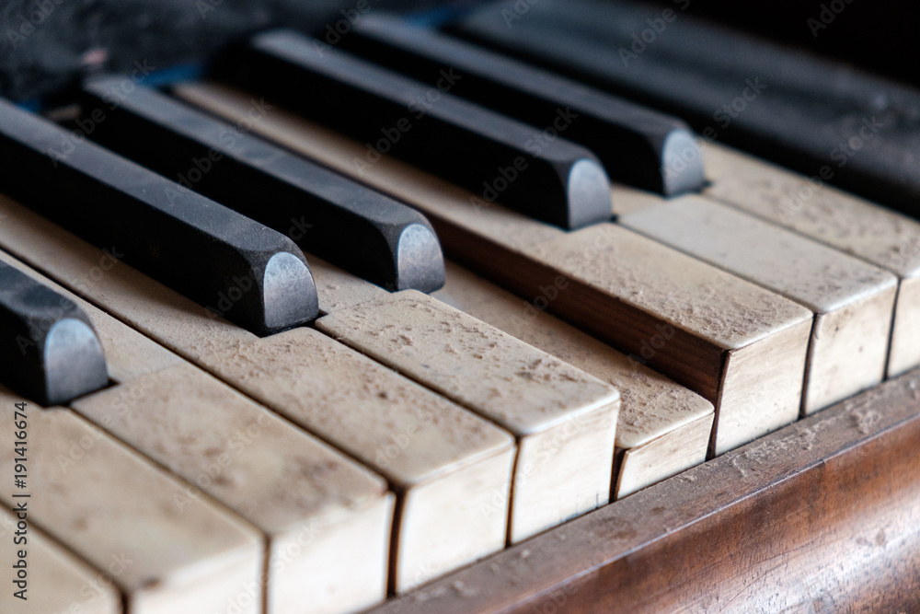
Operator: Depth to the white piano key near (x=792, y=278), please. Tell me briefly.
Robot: It's about 25.6 centimetres away.
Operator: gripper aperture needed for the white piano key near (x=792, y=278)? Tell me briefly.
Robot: It measures about 2.6 centimetres.
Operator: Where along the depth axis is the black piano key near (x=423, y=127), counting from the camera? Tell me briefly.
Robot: Looks like 28.8 centimetres.
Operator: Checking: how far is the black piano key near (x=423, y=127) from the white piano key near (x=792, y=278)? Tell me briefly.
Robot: Close to 7.2 centimetres.
